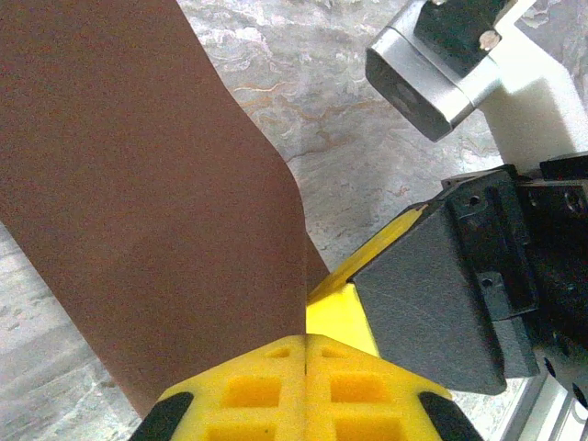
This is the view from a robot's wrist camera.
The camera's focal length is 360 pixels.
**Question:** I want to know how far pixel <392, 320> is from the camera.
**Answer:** 0.112 m

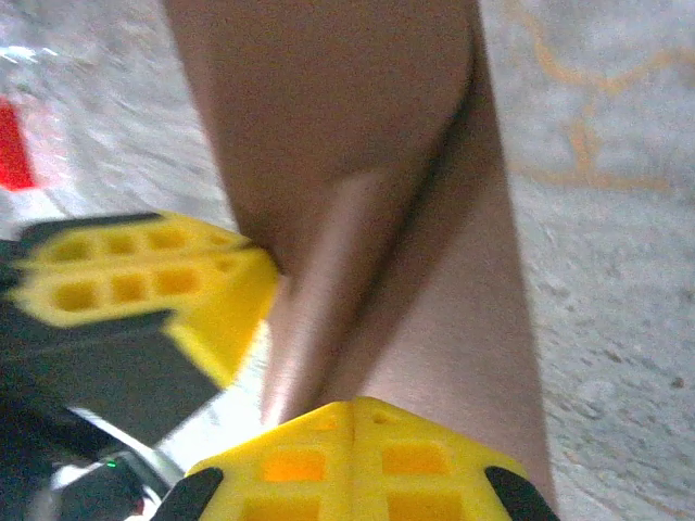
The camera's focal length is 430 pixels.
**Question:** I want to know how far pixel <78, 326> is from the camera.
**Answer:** 0.098 m

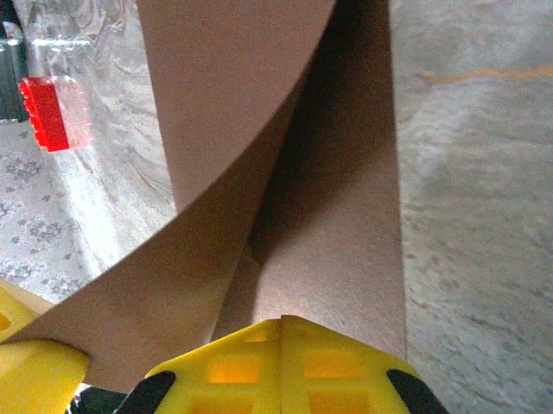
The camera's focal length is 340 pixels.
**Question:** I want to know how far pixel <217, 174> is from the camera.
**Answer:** 0.119 m

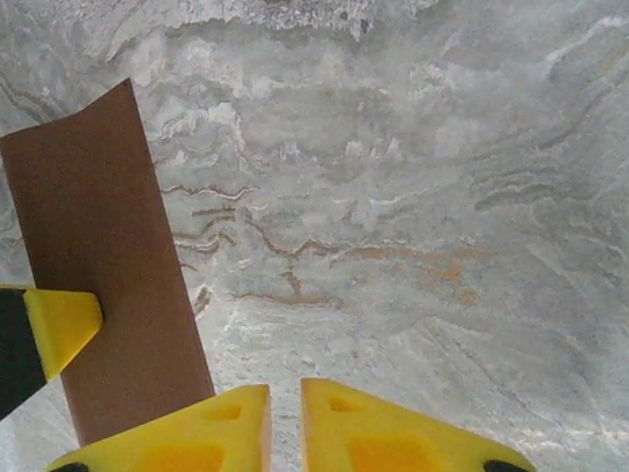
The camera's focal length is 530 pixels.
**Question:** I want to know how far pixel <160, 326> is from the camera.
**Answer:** 0.215 m

